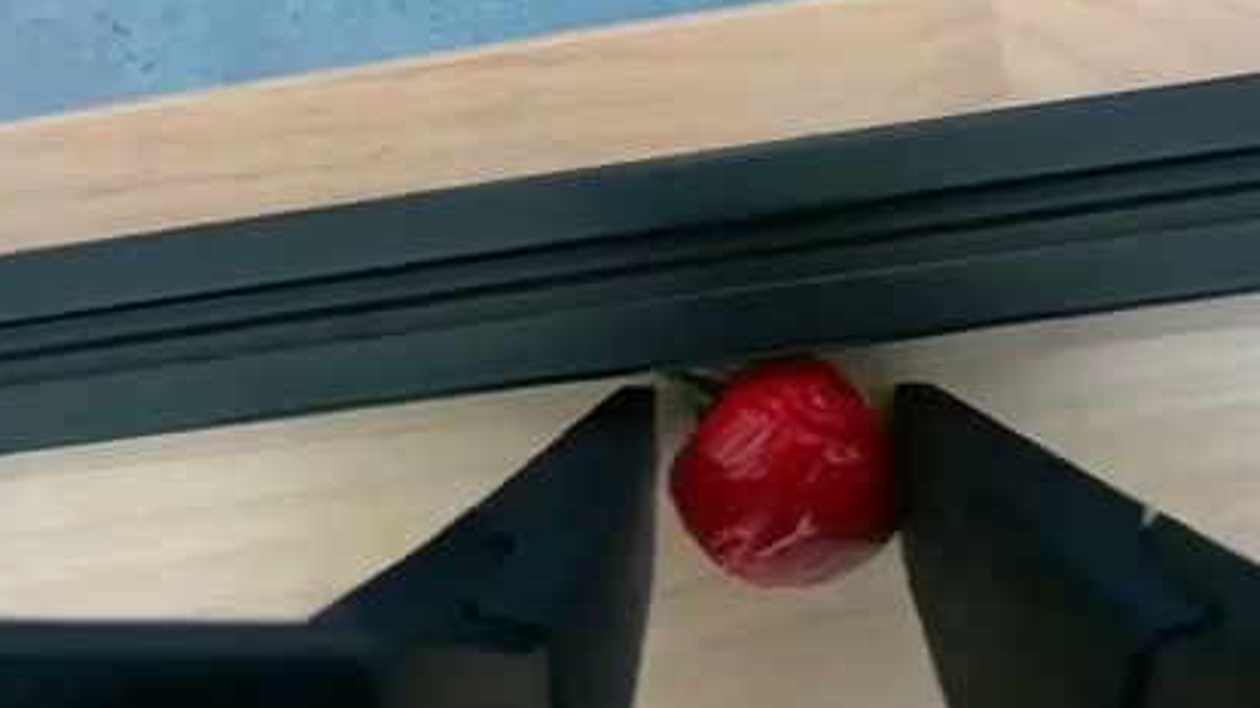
- how wide would u say the red berry is
- I'd put it at 2.1 cm.
- Give me the range from the camera to the black rail.
- It's about 9.6 cm away.
- How far is the red berry from me, looking through this camera?
- It's about 9.0 cm away.
- The red berry at pixel (x=785, y=468) and the black rail at pixel (x=590, y=248): distance?
- The distance is about 2.8 cm.
